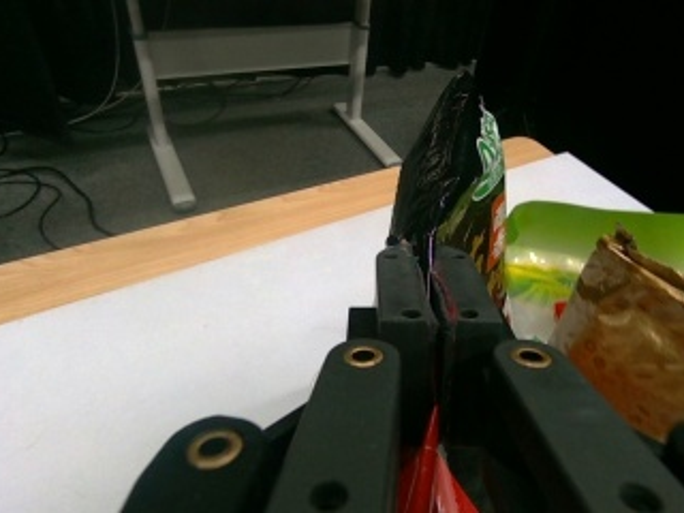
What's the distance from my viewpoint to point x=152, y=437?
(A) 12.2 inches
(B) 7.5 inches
(A) 12.2 inches
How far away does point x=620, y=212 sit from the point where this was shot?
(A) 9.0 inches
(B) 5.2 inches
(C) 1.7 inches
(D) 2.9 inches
(A) 9.0 inches
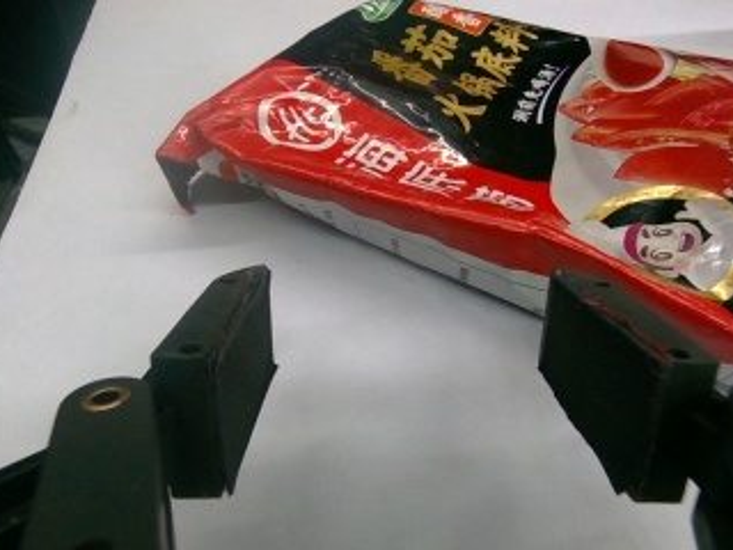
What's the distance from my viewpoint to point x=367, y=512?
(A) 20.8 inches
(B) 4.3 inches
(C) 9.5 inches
(B) 4.3 inches
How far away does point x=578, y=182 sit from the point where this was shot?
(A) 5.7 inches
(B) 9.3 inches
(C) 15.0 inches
(A) 5.7 inches
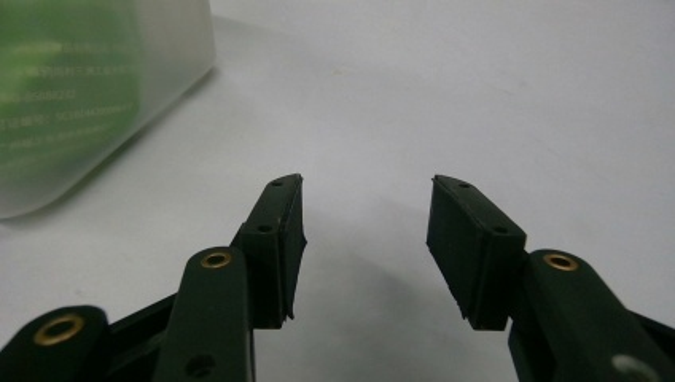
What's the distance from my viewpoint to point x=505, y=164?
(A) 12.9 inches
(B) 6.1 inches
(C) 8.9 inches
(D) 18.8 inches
(B) 6.1 inches
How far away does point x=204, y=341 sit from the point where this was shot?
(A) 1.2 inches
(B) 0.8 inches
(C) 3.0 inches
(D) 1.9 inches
(D) 1.9 inches
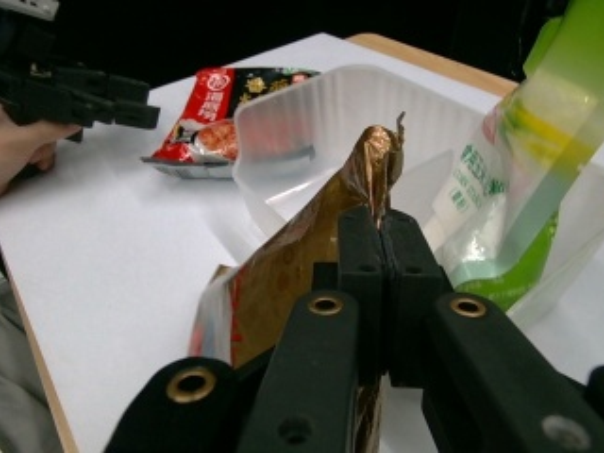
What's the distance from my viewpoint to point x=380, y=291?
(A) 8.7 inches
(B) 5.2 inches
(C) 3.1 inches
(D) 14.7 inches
(C) 3.1 inches
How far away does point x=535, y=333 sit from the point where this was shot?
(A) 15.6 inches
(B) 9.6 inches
(B) 9.6 inches
